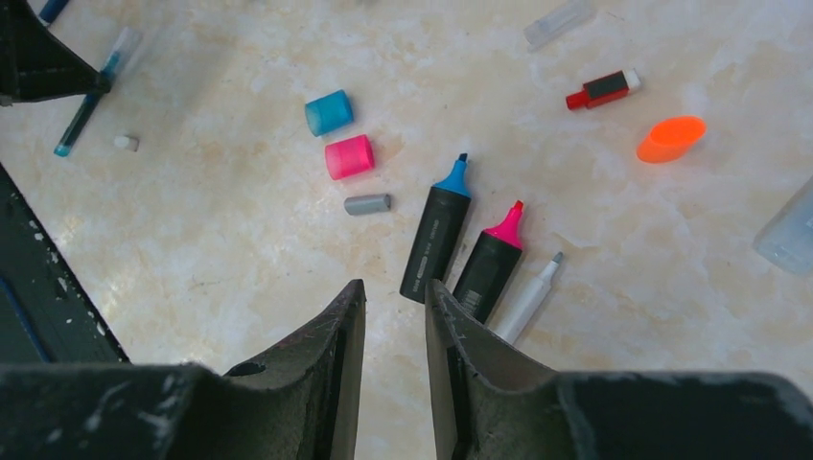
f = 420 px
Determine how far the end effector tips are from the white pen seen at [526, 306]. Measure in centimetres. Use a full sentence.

The straight-line distance between the gripper tips and the white pen seen at [526, 306] is 12.4 centimetres.

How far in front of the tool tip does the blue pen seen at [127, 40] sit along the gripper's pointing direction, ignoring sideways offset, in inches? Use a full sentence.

The fingertips would draw level with the blue pen seen at [127, 40] after a forward move of 12.4 inches.

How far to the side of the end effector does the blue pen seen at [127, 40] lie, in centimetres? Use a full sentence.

Measured left/right from the fingertips, the blue pen seen at [127, 40] sits 26.3 centimetres left.

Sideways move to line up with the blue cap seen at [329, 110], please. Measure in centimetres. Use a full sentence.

To line the gripper up with the blue cap seen at [329, 110], it needs to move 5.1 centimetres left.

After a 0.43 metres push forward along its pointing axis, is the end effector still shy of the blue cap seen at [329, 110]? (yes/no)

No

